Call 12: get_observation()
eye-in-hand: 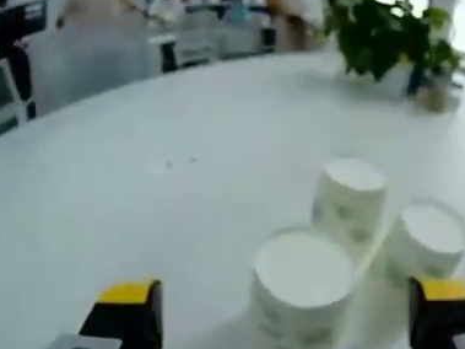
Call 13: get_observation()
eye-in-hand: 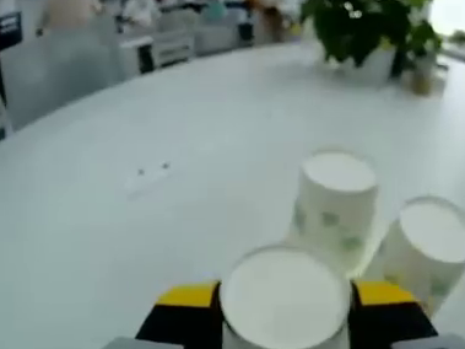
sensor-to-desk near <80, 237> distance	24.3 cm
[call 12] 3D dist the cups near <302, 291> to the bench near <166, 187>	24.5 cm
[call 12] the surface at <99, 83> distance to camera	76.6 cm
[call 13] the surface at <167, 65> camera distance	240.2 cm
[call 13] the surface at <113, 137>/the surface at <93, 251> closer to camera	the surface at <93, 251>
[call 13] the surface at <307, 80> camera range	60.3 cm
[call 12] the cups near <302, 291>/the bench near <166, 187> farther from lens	the bench
